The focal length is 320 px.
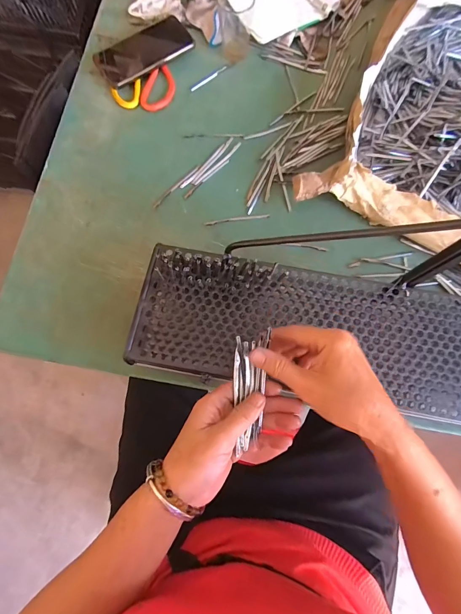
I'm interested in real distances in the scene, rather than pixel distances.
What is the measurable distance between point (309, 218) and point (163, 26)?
0.43 metres

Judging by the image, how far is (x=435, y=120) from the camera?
489 millimetres

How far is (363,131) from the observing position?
51.7 centimetres

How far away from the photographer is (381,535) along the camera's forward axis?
16.11 inches

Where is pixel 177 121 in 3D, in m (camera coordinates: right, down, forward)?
(-0.088, -0.310, 0.540)

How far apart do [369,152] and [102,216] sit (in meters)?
0.43

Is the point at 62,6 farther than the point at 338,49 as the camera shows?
Yes

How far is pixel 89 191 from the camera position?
1.673 feet

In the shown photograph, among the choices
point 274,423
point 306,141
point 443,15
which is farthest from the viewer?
point 443,15

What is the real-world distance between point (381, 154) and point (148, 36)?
1.467 feet

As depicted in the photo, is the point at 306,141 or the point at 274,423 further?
the point at 306,141

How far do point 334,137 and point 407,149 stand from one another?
0.367 feet

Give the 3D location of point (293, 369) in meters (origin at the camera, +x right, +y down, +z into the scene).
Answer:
(0.056, 0.055, 0.284)

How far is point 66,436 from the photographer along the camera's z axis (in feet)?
3.30

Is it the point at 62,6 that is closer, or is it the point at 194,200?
the point at 194,200

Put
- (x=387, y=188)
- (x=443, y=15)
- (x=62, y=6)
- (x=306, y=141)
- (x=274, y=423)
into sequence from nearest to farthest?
1. (x=274, y=423)
2. (x=387, y=188)
3. (x=306, y=141)
4. (x=443, y=15)
5. (x=62, y=6)

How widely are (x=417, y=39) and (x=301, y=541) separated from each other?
79.9 centimetres

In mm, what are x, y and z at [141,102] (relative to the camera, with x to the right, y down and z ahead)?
(-150, -344, 546)

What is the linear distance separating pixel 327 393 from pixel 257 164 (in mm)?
394

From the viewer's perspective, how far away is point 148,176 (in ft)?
1.70

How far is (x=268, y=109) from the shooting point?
55.3 cm

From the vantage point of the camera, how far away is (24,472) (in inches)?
38.93

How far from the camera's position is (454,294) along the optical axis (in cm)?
45.6
